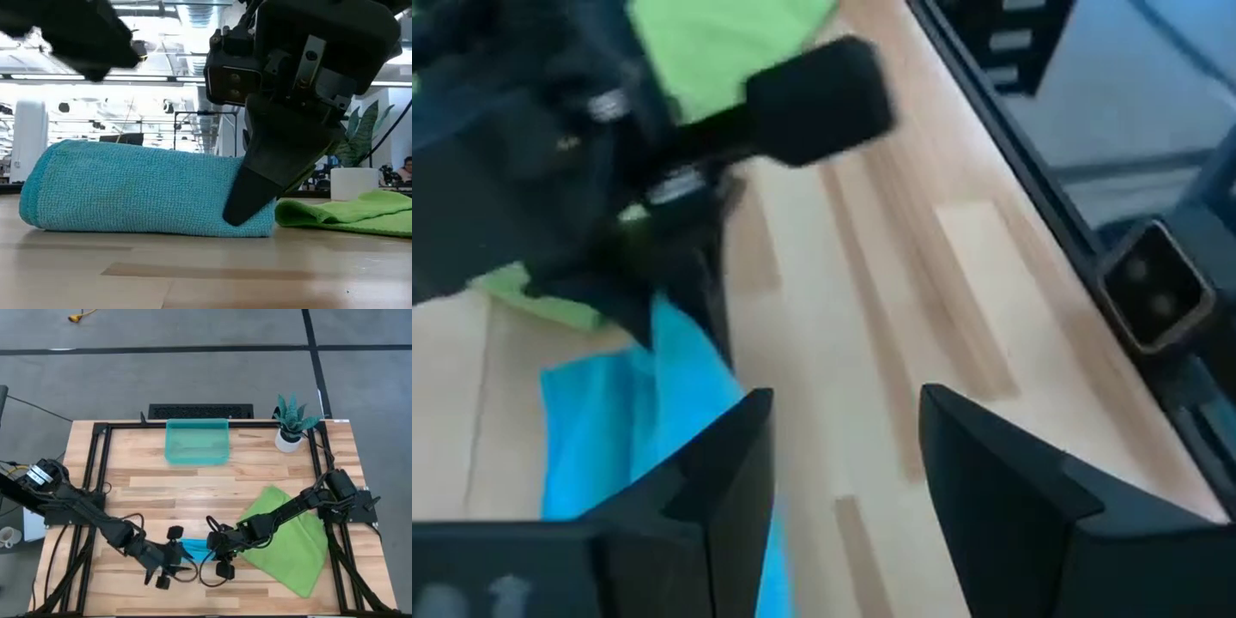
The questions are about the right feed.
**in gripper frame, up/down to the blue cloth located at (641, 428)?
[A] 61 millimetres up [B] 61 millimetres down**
B

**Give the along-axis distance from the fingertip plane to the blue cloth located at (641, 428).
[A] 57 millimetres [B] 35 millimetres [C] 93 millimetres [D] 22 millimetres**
C

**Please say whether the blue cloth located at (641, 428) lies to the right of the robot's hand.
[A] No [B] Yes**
A

